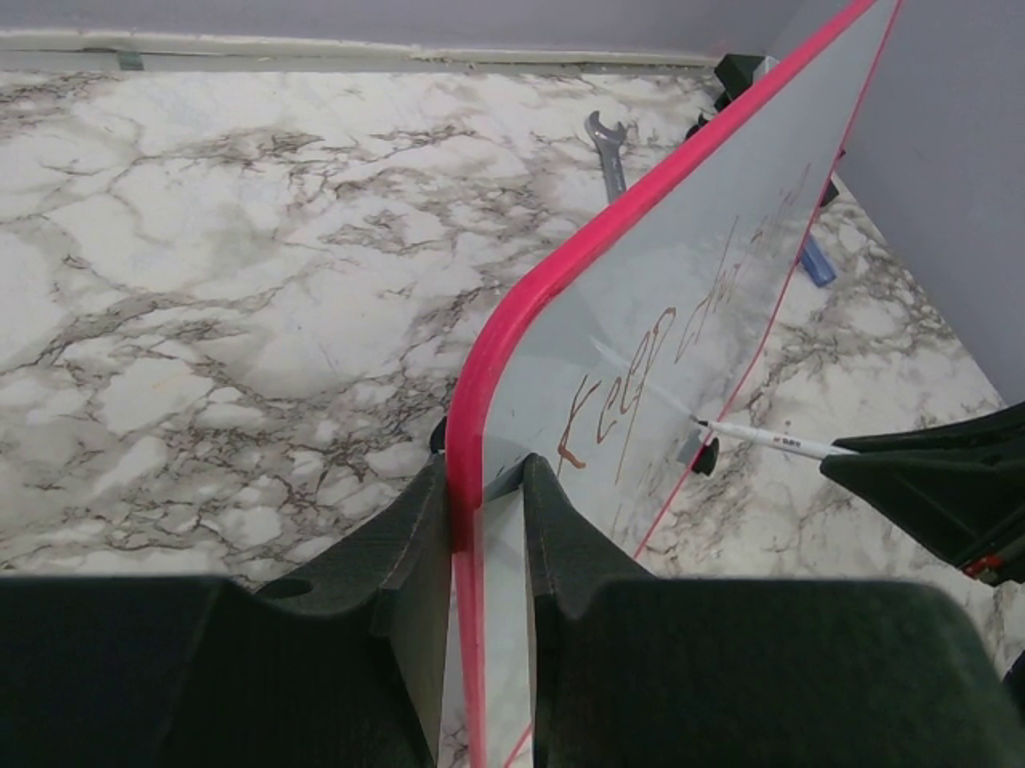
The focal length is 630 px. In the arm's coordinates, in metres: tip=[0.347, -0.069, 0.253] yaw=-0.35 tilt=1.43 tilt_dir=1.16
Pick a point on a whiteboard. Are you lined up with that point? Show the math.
Whiteboard: pixel (635, 332)
Spot straight below the gripper: (489, 471)
Gap right in the picture ≈ 0.040 m
Gap up in the picture ≈ 0.047 m
Picture right, in the arm's axes = (cos(yaw), sin(yaw)) = (cos(-0.35), sin(-0.35)) = (0.939, -0.343)
Picture up, in the arm's axes = (-sin(yaw), cos(yaw)) = (0.343, 0.939)
Move = gap right × picture right + gap up × picture up = 0.040 × (0.939, -0.343) + 0.047 × (0.343, 0.939) = (0.054, 0.030) m
New position = tip + move = (0.347, -0.069) + (0.054, 0.030) = (0.401, -0.039) m
Distance to move = √(0.054² + 0.030²) = 0.062 m
Lined up (within 0.02 m)? 0.062 ≥ 0.02, so no
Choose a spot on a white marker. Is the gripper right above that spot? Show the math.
White marker: pixel (809, 448)
Spot straight below the gripper: (489, 471)
Gap right in the picture ≈ 0.239 m
Gap up in the picture ≈ 0.099 m
Picture right, in the arm's axes = (cos(yaw), sin(yaw)) = (cos(-0.35), sin(-0.35)) = (0.939, -0.343)
Picture up, in the arm's axes = (-sin(yaw), cos(yaw)) = (0.343, 0.939)
Move = gap right × picture right + gap up × picture up = 0.239 × (0.939, -0.343) + 0.099 × (0.343, 0.939) = (0.258, 0.011) m
New position = tip + move = (0.347, -0.069) + (0.258, 0.011) = (0.605, -0.058) m
Distance to move = √(0.258² + 0.011²) = 0.258 m
Lined up (within 0.02 m)? 0.258 ≥ 0.02, so no
